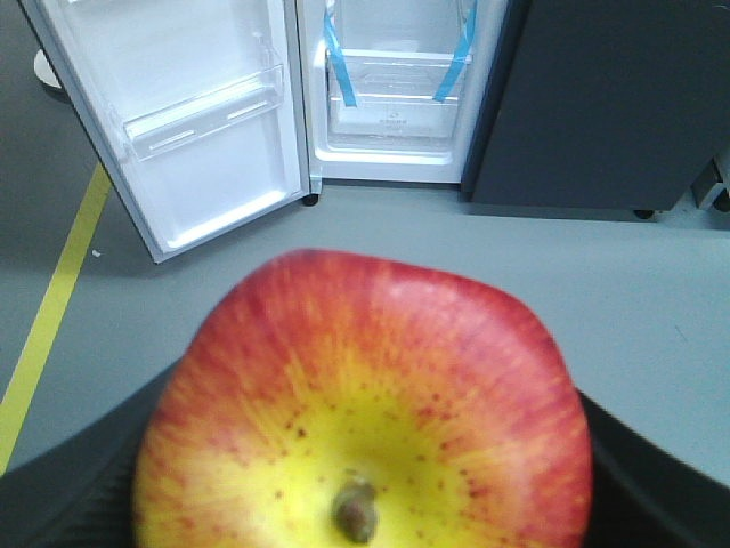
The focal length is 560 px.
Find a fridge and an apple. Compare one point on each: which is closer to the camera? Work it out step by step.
Fridge: pixel (219, 107), depth ≈ 94.7 cm
Apple: pixel (358, 400), depth ≈ 8.4 cm
Compare the depths: 8.4 < 94.7
Answer: apple
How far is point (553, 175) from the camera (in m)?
1.233
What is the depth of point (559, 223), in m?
1.356
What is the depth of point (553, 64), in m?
0.995
